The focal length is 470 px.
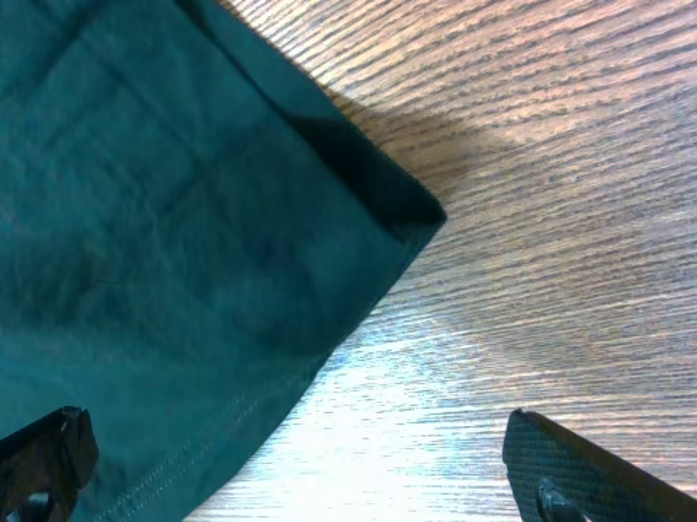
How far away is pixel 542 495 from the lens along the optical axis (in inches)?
3.41

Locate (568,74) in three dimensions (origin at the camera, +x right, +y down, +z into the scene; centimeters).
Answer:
(4.9, -4.2, 11.1)

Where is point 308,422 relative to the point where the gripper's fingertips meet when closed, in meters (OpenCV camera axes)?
(-0.004, 0.021, 0.068)

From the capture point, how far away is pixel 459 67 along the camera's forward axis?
11.7 cm

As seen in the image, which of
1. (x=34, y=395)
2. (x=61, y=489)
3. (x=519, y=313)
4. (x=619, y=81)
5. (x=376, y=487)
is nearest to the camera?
(x=61, y=489)

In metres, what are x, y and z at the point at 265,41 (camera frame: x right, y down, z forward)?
(-0.024, -0.062, 0.131)

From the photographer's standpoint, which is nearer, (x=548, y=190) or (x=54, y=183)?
(x=548, y=190)

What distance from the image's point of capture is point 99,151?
0.498 feet

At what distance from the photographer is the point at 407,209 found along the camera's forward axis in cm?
13.0

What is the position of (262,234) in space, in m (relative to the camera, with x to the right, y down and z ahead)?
(-0.027, -0.008, 0.145)

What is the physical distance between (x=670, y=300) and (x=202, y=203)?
128 millimetres

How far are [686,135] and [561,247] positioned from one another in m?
0.033

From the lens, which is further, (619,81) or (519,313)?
(519,313)

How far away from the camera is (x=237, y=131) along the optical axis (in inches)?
5.47

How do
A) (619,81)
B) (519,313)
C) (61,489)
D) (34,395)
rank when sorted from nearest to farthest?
(61,489), (619,81), (519,313), (34,395)

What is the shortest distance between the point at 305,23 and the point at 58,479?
120 mm

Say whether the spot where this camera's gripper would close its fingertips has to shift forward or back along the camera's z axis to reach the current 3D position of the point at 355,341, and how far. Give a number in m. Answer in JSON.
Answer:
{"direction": "forward", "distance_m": 0.053}

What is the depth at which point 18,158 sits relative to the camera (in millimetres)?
162

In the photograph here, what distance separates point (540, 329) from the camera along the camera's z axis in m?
0.128

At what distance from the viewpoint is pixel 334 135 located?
13.2cm

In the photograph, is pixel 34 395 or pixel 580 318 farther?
pixel 34 395

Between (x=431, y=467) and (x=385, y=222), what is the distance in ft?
0.258

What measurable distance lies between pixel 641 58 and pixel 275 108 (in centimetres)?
8.8

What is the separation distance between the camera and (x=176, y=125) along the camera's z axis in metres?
0.143

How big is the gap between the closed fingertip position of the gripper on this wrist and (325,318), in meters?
0.055

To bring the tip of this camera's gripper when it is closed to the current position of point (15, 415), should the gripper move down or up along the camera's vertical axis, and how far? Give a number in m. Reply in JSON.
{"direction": "down", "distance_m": 0.038}
